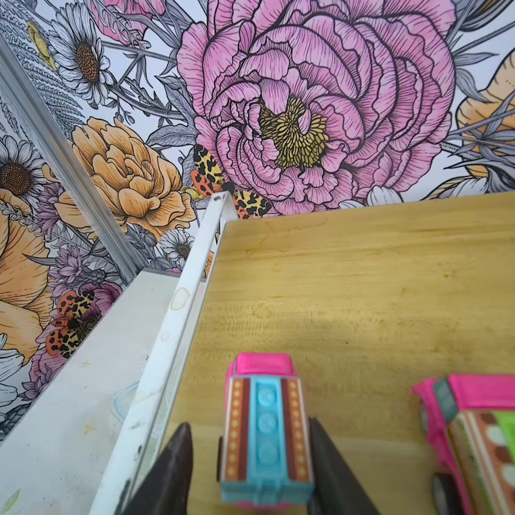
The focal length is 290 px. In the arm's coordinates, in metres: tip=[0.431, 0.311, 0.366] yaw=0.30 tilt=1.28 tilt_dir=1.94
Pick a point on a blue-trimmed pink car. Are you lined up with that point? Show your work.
Blue-trimmed pink car: at (265, 414)
Going straight down, the gripper lands at: (245, 437)
Gap right in the image ≈ 0.008 m
Gap up in the image ≈ 0.004 m
Image right, in the arm's axes = (cos(yaw), sin(yaw)) = (cos(0.30), sin(0.30)) = (0.955, 0.296)
Image up, in the arm's axes = (-sin(yaw), cos(yaw)) = (-0.296, 0.955)
Move = gap right × image right + gap up × image up = 0.008 × (0.955, 0.296) + 0.004 × (-0.296, 0.955) = (0.006, 0.006) m
Goal = tip + move = (0.431, 0.311) + (0.006, 0.006) = (0.437, 0.317) m
Distance to move = √(0.006² + 0.006²) = 0.008 m
Lined up (within 0.02 m)? 0.008 < 0.02, so yes
